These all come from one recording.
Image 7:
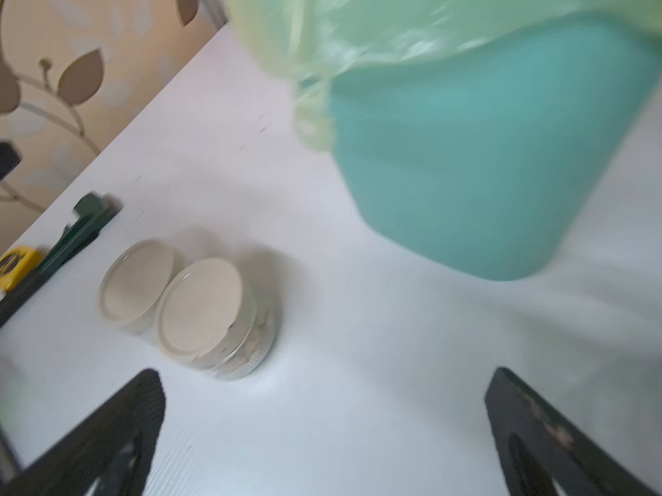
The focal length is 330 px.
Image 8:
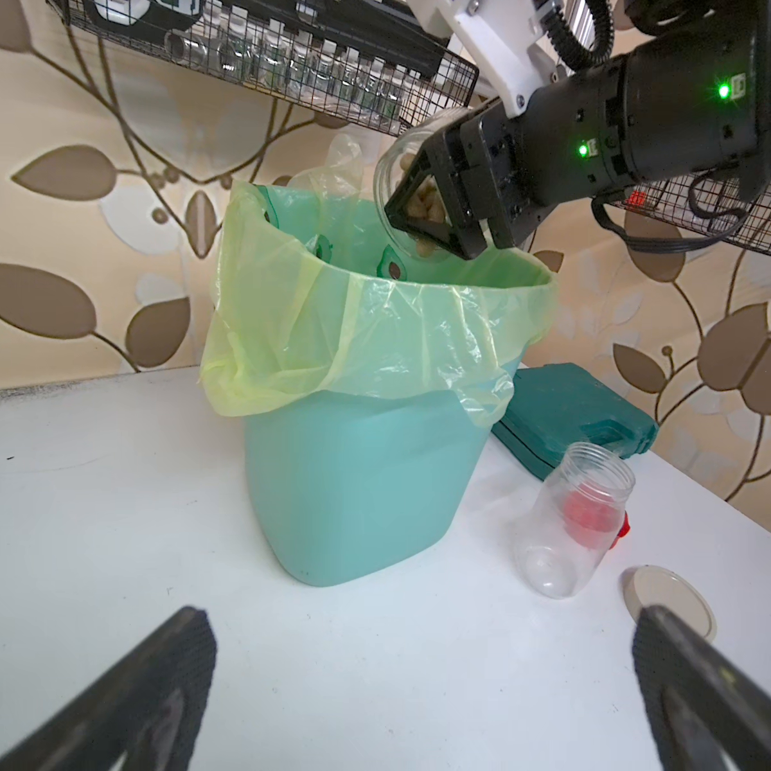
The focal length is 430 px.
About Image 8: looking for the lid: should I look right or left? Right.
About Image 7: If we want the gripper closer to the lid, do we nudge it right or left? Left.
